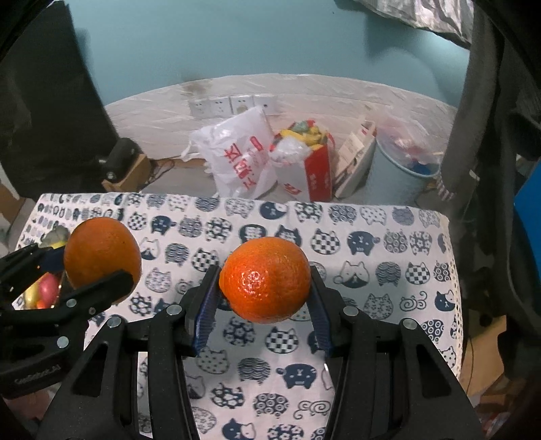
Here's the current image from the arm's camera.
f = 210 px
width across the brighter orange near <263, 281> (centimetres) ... 4.3
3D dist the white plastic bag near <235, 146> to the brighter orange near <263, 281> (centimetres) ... 63.4
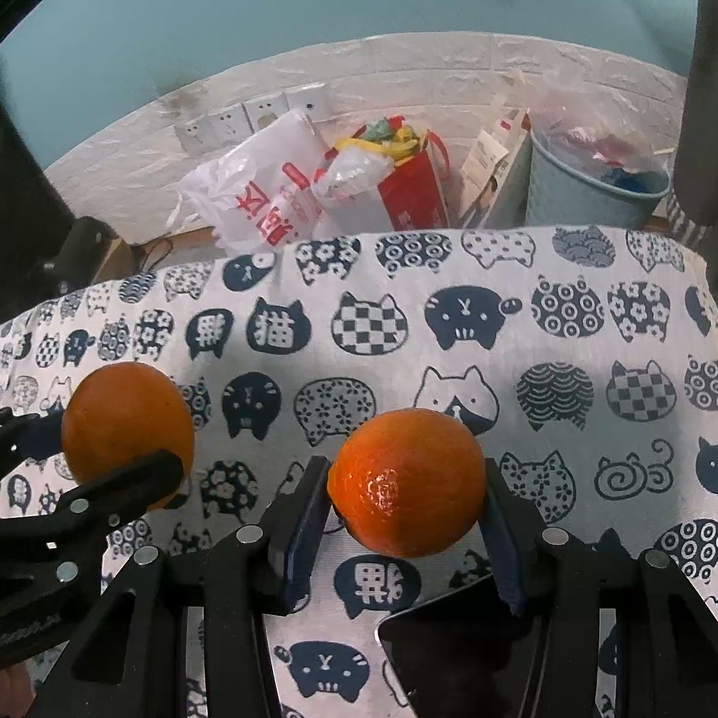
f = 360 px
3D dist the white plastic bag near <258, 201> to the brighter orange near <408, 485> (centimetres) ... 60.9
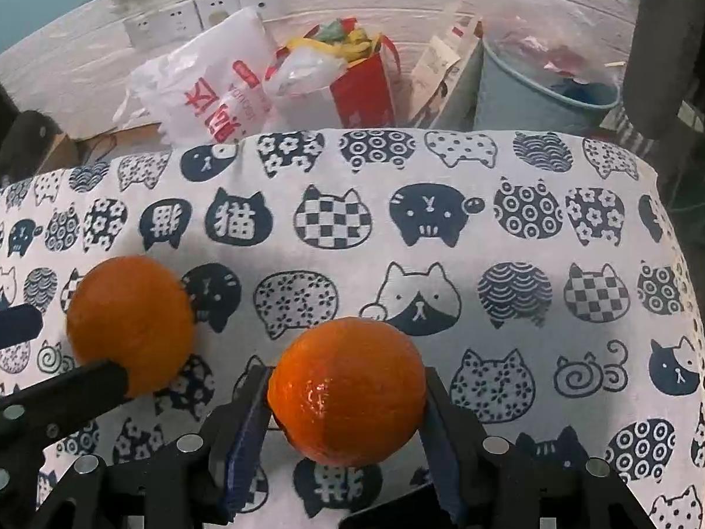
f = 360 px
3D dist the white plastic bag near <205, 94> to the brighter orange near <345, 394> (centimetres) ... 60.5
